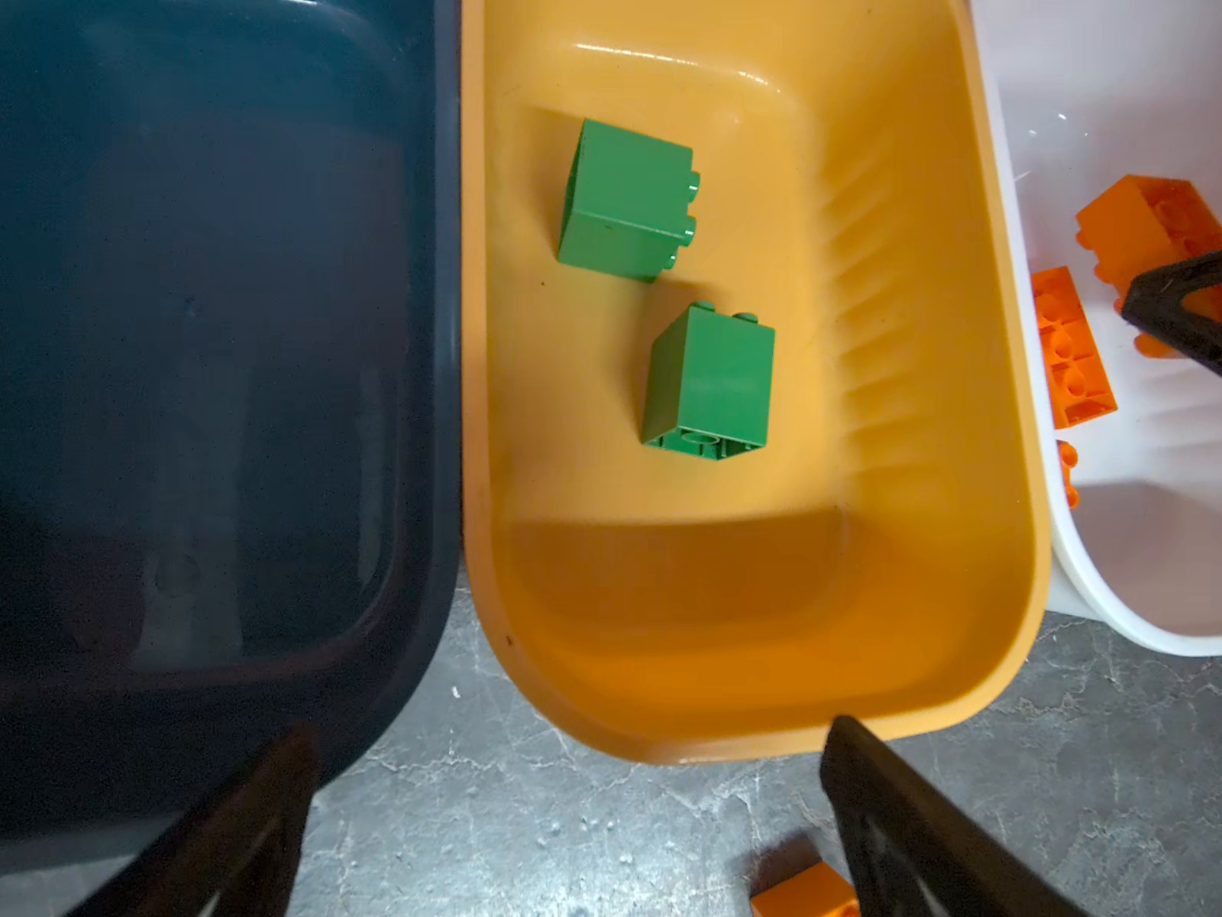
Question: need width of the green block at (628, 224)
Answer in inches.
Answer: 1.7 inches

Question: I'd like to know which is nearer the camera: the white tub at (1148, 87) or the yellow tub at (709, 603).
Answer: the yellow tub

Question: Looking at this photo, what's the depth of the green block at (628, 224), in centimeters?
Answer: 16.8 centimeters

